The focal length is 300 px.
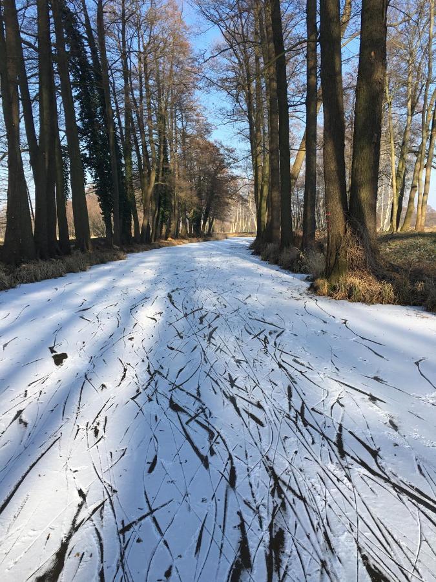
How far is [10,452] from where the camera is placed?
203cm

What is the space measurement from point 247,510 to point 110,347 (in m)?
2.49

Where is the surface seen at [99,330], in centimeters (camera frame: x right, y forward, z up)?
(-160, 410, -53)

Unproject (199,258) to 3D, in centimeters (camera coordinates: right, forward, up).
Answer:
(-76, 1245, 133)

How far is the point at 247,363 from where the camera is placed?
316cm

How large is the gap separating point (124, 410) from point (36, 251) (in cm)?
889

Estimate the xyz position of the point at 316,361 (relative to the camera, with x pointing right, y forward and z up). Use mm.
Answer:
(1021, 3150, -724)

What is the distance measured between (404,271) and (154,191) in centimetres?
2257

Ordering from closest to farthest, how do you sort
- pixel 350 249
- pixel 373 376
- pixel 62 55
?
pixel 373 376 < pixel 350 249 < pixel 62 55

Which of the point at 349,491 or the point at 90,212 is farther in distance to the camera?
the point at 90,212

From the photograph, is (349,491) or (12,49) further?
(12,49)

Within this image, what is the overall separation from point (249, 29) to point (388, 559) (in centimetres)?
1995

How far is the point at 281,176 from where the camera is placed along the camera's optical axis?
33.7 ft

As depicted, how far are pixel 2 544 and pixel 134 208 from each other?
79.2ft

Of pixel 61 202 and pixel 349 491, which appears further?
pixel 61 202

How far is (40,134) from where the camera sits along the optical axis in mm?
10969

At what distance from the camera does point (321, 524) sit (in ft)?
5.00

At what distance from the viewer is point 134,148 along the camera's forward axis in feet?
73.6

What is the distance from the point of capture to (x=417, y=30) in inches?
636

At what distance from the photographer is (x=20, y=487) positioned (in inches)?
68.8

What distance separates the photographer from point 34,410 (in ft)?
8.04

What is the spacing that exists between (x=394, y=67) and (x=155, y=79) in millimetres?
14690

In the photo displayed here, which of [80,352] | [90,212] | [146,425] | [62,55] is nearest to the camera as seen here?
[146,425]
